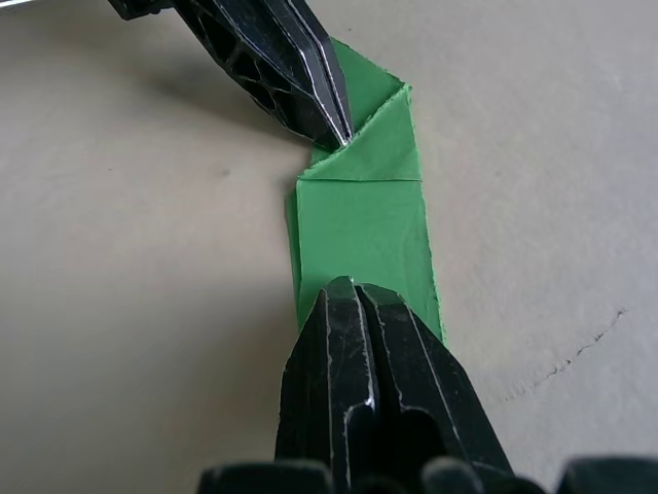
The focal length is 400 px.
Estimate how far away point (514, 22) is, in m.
0.154
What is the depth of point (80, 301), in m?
0.097
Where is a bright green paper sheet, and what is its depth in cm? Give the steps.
Position in the image: (357, 221)
Edge pixels: (288, 205), (421, 187)
Span in the image = √((421 − 288)² + (205 − 187)²) = 134 px
Real span ≈ 3.9 cm
Distance from the camera = focal length × real span / span in the image = 400 × 3.9 / 134 = 11.6 cm
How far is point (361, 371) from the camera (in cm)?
6.0
